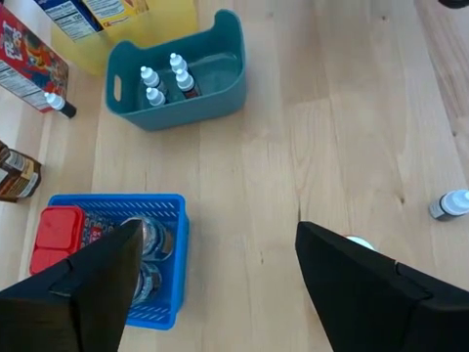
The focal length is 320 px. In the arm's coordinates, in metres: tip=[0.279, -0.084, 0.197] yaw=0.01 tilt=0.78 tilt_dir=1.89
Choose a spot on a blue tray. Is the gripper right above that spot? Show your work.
Blue tray: at (152, 314)
Where the gripper would land: (267, 279)
Gap right in the image: about -0.099 m
Gap up in the image: about -0.030 m
Image right, in the arm's axes = (cos(yaw), sin(yaw)) = (cos(0.01), sin(0.01)) = (1.000, 0.010)
Image up, in the arm's axes = (-sin(yaw), cos(yaw)) = (-0.010, 1.000)
Move = gap right * image right + gap up * image up = -0.099 * (1.000, 0.010) + (-0.030) * (-0.010, 1.000) = (-0.099, -0.031) m
Target = tip + move = (0.279, -0.084) + (-0.099, -0.031) = (0.180, -0.115) m
Distance to move = sqrt((-0.099)^2 + (-0.031)^2) = 0.104 m
Lined up (within 0.02 m)? 0.104 >= 0.02, so no
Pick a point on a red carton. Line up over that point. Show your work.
Red carton: at (7, 53)
Where the gripper would land: (267, 279)
Gap right in the image: about -0.261 m
Gap up in the image: about 0.248 m
Image right, in the arm's axes = (cos(yaw), sin(yaw)) = (cos(0.01), sin(0.01)) = (1.000, 0.010)
Image up, in the arm's axes = (-sin(yaw), cos(yaw)) = (-0.010, 1.000)
Move = gap right * image right + gap up * image up = -0.261 * (1.000, 0.010) + 0.248 * (-0.010, 1.000) = (-0.263, 0.245) m
Target = tip + move = (0.279, -0.084) + (-0.263, 0.245) = (0.016, 0.161) m
Distance to move = sqrt((-0.263)^2 + 0.245^2) = 0.359 m
Lined up already (within 0.02 m)? 0.359 >= 0.02, so no
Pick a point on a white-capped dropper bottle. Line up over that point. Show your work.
White-capped dropper bottle: at (454, 204)
Where the gripper would land: (267, 279)
Gap right in the image: about 0.143 m
Gap up in the image: about 0.045 m
Image right, in the arm's axes = (cos(yaw), sin(yaw)) = (cos(0.01), sin(0.01)) = (1.000, 0.010)
Image up, in the arm's axes = (-sin(yaw), cos(yaw)) = (-0.010, 1.000)
Move = gap right * image right + gap up * image up = 0.143 * (1.000, 0.010) + 0.045 * (-0.010, 1.000) = (0.143, 0.046) m
Target = tip + move = (0.279, -0.084) + (0.143, 0.046) = (0.422, -0.038) m
Distance to move = sqrt(0.143^2 + 0.046^2) = 0.150 m
Lined up already (within 0.02 m)? 0.150 >= 0.02, so no
